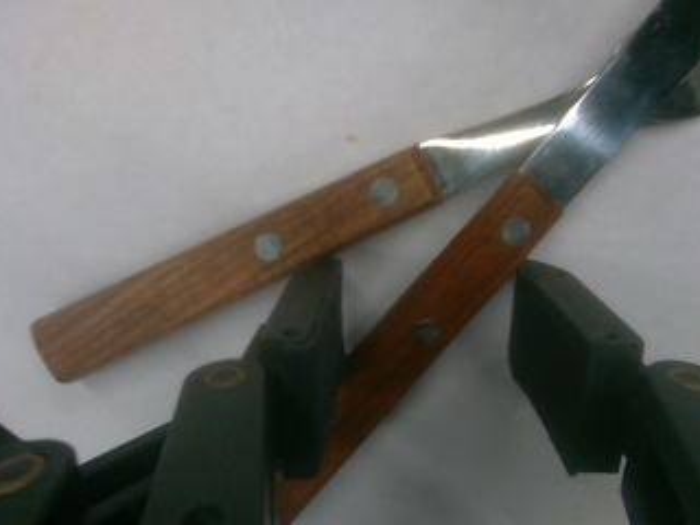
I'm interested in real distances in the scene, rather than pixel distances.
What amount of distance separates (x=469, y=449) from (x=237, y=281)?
6.7 cm

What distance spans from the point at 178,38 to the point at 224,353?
0.075 metres

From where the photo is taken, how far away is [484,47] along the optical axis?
4.08 inches

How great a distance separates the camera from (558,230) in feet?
0.343

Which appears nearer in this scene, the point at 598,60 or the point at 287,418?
the point at 287,418

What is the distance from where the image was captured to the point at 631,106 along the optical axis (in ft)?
0.306

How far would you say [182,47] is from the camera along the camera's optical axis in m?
0.113

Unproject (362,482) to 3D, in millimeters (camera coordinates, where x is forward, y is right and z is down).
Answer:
(116, 3, 54)

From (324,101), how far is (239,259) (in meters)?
0.041

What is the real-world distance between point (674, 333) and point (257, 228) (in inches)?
3.78

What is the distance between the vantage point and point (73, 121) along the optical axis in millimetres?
118

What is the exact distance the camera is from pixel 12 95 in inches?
4.72

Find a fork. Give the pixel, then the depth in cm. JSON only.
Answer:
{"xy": [250, 257], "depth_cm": 10.1}

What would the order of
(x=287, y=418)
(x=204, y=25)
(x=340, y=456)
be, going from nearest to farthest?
(x=287, y=418) < (x=340, y=456) < (x=204, y=25)

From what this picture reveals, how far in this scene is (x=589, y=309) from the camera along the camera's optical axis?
0.072 metres

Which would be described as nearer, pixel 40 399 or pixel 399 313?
pixel 399 313

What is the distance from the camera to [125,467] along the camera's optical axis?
0.063 m

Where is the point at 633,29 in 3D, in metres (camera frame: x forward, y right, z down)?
(0.099, 0.062, -0.051)

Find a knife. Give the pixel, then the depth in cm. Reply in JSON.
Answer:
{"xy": [491, 263], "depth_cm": 9.2}
